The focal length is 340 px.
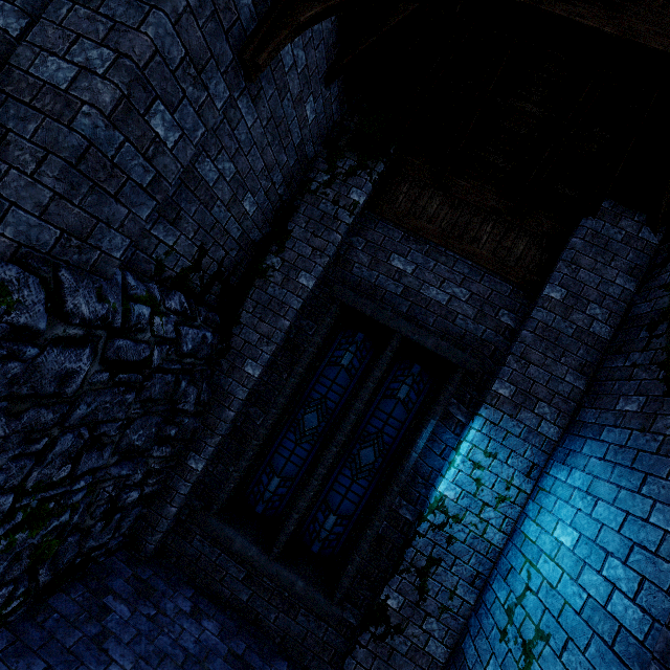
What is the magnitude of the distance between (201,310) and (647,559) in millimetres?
5003

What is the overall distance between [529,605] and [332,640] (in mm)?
2552

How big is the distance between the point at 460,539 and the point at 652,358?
3019mm

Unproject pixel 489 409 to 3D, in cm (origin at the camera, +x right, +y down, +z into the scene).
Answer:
(201, 97, 436)

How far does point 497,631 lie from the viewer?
362 centimetres

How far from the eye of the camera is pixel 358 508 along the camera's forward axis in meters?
4.93

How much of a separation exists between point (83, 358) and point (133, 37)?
2175 millimetres

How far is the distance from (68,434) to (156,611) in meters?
2.72

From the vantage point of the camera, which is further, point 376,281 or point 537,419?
point 376,281

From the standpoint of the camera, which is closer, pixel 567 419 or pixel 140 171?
pixel 140 171

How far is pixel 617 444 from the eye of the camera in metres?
3.47

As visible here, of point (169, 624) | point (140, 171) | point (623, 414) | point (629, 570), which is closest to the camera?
point (140, 171)

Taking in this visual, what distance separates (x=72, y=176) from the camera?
2.08m

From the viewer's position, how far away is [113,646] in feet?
11.0

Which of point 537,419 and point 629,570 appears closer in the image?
point 629,570

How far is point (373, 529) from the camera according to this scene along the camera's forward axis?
174 inches

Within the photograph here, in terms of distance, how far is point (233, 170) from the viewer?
379cm

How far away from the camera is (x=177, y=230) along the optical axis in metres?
3.50

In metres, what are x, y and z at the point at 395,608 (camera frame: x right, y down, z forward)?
(0.74, 3.36, 4.11)

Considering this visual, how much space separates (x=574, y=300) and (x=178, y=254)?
5.00m

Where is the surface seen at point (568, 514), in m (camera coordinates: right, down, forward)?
(2.49, 1.91, 3.57)

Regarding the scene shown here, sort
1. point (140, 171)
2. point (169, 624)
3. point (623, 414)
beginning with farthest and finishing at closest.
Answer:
point (169, 624), point (623, 414), point (140, 171)

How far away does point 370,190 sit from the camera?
16.5 ft
